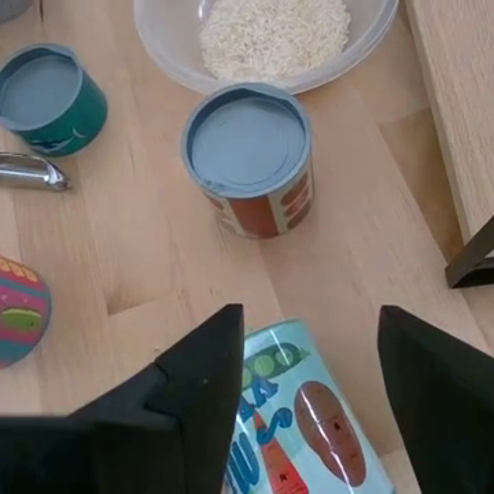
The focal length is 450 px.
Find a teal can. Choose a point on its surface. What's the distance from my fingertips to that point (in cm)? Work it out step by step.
Where the fingertips would meet: at (317, 323), depth ≈ 10.9 cm
Teal can: at (47, 100), depth ≈ 27.5 cm
Forward = object depth − fingertip depth = 27.5 − 10.9 = 16.6 cm
Right of the fingertips ≈ -15.1 cm
Down from the fingertips ≈ -10.9 cm
Distance = √(forward² + right² + down²) = √(16.6² + (-15.1)² + (-10.9)²) = 24.9 cm
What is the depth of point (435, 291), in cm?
23.7
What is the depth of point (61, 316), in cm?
25.6
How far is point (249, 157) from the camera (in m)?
0.21
